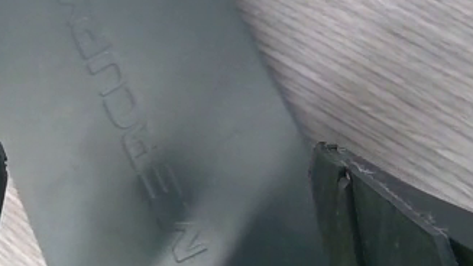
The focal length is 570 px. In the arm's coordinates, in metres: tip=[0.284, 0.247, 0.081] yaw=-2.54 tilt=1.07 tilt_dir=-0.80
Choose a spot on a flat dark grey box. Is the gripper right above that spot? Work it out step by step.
Flat dark grey box: at (139, 125)
Spot straight below the gripper: (192, 169)
Gap right in the image ≈ -0.019 m
Gap up in the image ≈ 0.015 m
Image right, in the arm's axes = (cos(yaw), sin(yaw)) = (cos(-2.54), sin(-2.54)) = (-0.824, -0.566)
Image up, in the arm's axes = (-sin(yaw), cos(yaw)) = (0.566, -0.824)
Move = gap right × image right + gap up × image up = -0.019 × (-0.824, -0.566) + 0.015 × (0.566, -0.824) = (0.024, -0.002) m
New position = tip + move = (0.284, 0.247) + (0.024, -0.002) = (0.308, 0.245) m
Length of the move = √(0.024² + (-0.002)²) = 0.024 m
Lined up (within 0.02 m)? 0.024 ≥ 0.02, so no
